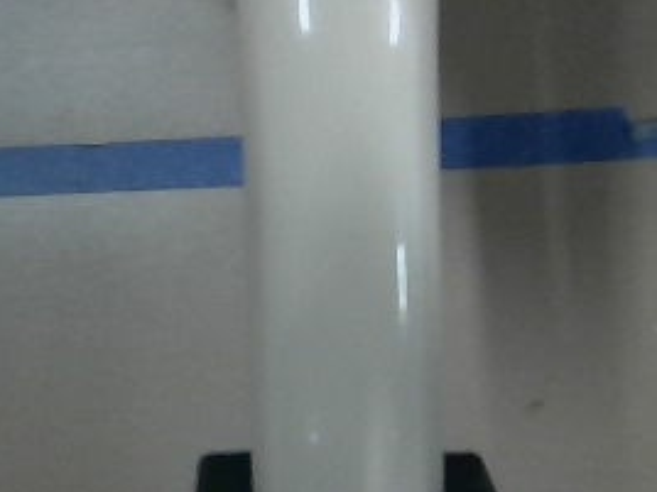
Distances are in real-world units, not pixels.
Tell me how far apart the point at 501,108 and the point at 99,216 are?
7.5 centimetres

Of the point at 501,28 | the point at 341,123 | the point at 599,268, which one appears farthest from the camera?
the point at 599,268

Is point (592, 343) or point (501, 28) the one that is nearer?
point (501, 28)

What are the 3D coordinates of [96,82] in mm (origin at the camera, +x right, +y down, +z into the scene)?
(-41, -29, 196)

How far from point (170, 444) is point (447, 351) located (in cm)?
6.0

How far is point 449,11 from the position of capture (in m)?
0.19

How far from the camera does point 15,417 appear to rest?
0.23 meters

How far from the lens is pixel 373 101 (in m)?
0.13

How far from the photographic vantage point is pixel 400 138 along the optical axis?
0.13m

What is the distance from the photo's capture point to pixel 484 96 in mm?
193

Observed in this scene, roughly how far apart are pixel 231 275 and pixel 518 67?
0.215 feet

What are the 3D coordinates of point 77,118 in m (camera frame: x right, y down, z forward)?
(-0.045, -0.023, 0.199)

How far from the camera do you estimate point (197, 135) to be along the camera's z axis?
0.20 metres

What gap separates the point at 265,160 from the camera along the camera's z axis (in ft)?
0.43

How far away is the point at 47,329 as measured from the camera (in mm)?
222

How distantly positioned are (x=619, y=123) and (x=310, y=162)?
0.08 m

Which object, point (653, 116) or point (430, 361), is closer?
point (430, 361)

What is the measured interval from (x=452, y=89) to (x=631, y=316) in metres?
0.06

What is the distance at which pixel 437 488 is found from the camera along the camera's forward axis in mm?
142

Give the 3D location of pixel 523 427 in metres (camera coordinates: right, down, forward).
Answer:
(0.037, 0.034, 0.226)

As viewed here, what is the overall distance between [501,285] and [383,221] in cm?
8.5

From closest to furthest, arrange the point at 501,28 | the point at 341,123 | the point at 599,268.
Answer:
1. the point at 341,123
2. the point at 501,28
3. the point at 599,268
